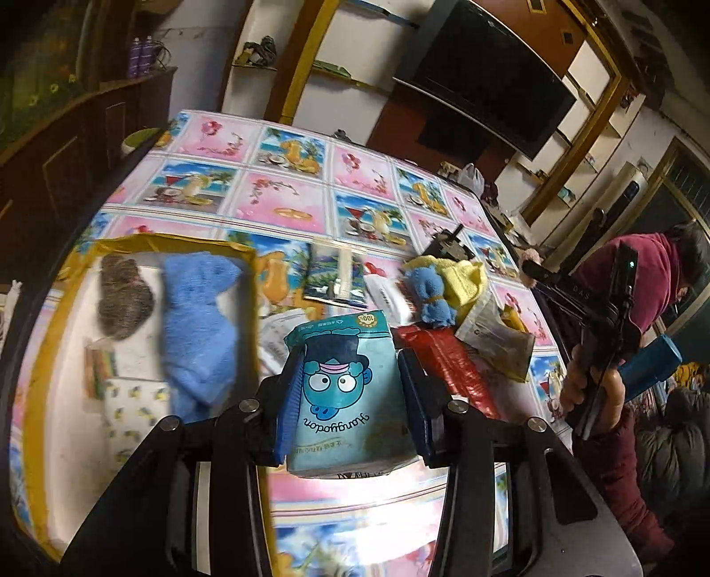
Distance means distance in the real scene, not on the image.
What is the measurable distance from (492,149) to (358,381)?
209.5 cm

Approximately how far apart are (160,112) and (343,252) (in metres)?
1.573

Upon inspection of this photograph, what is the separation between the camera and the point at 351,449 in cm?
8.3

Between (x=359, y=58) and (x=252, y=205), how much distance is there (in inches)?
54.30

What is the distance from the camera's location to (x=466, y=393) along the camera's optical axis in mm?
245

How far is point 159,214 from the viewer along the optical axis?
0.269m

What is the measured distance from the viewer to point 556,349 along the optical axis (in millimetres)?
412

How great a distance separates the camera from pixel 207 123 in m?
0.399

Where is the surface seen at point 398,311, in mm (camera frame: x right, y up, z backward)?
(52, -23, -301)

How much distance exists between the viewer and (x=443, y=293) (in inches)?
12.37

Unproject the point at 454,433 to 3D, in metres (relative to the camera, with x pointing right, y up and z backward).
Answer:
(0.030, -0.041, -0.067)

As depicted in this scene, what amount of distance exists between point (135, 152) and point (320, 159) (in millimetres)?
351

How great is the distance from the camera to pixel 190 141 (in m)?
0.370

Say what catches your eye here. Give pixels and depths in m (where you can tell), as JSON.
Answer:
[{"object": "red bag", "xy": [443, 363], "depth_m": 0.259}, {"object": "black motor", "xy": [448, 248], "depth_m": 0.343}, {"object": "teal tissue pack", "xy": [349, 394], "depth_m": 0.097}, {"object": "clear sachet", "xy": [337, 275]}, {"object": "yellow-rimmed box", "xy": [45, 355]}, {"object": "blue towel", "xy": [195, 328], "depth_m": 0.166}]

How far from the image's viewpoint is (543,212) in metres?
2.002

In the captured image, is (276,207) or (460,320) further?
(276,207)

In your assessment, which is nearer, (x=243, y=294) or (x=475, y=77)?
(x=243, y=294)

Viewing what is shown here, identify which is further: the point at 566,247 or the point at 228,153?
the point at 566,247
